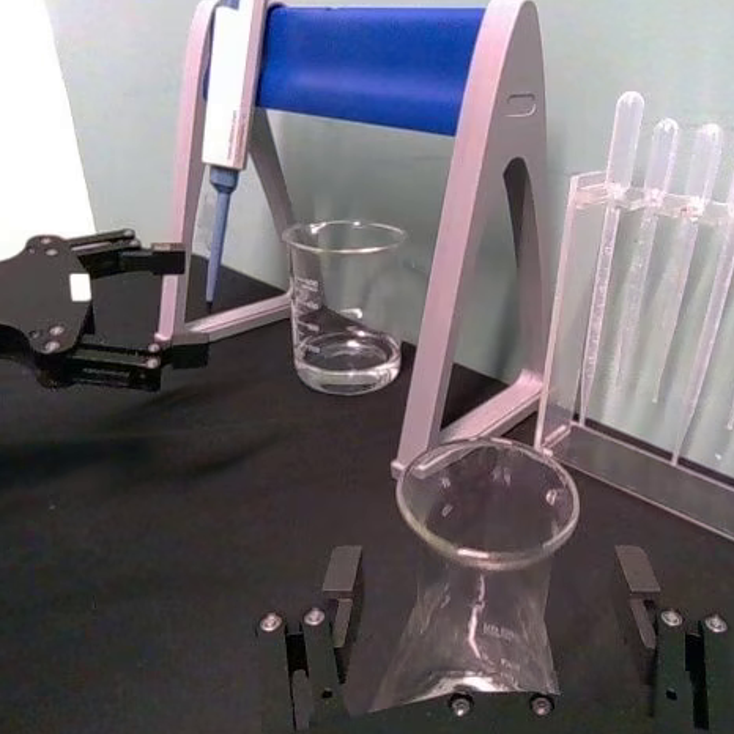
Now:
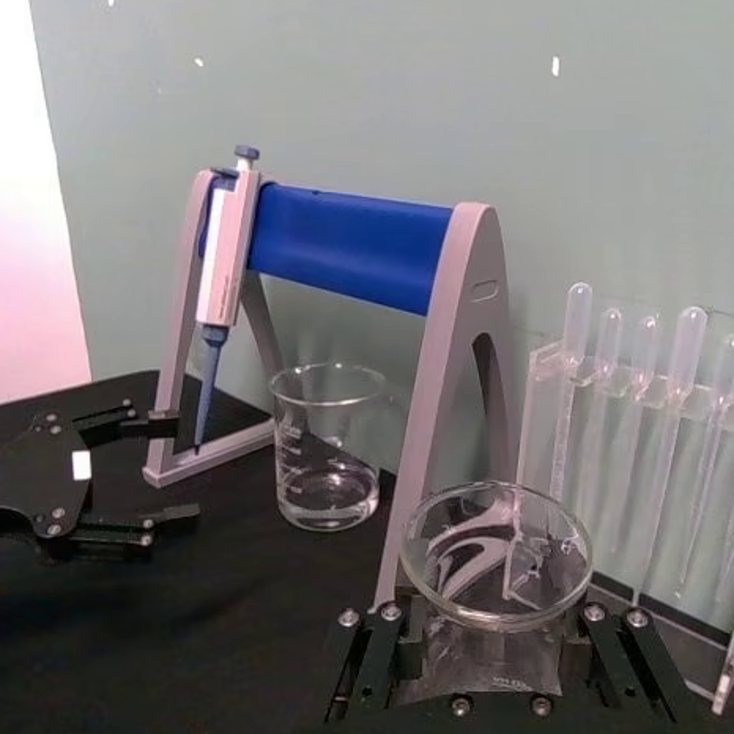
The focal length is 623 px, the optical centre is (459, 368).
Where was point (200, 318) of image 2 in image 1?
[207, 161]
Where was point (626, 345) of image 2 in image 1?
[681, 160]
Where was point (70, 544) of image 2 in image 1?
[71, 367]
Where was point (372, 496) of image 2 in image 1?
[393, 364]
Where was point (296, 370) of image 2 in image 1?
[312, 228]
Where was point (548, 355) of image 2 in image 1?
[591, 180]
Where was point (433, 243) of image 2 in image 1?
[464, 48]
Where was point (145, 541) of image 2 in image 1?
[151, 363]
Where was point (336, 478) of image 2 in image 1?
[355, 344]
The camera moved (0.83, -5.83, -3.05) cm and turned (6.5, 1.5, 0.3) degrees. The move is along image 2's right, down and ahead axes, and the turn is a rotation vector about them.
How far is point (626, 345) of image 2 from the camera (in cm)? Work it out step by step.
Same point in image 1: (681, 160)
Lens distortion: small
Corrected for the turn = (681, 160) rotated by (-6.5, -1.5, -0.3) degrees = (655, 236)
Disparity in y = 236 − 345 = -109 px
Pixels from centre = 236 − 368 = -132 px
Depth = (focal length × move down − pixels from centre × move ahead) ÷ disparity = (623 × (-5.83) − (-132) × (-3.05)) ÷ (-109) = (-3632.09 − 402.6) ÷ (-109) = -4034.69 ÷ (-109) = 37.0 cm
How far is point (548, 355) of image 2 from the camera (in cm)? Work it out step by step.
Same point in image 1: (591, 180)
Lens distortion: small
Corrected for the turn = (591, 180) rotated by (-6.5, -1.5, -0.3) degrees = (570, 255)
Disparity in y = 255 − 355 = -100 px
Pixels from centre = 255 − 368 = -113 px
Depth = (focal length × move down − pixels from centre × move ahead) ÷ disparity = (623 × (-5.83) − (-113) × (-3.05)) ÷ (-100) = (-3632.09 − 344.65) ÷ (-100) = -3976.74 ÷ (-100) = 39.8 cm
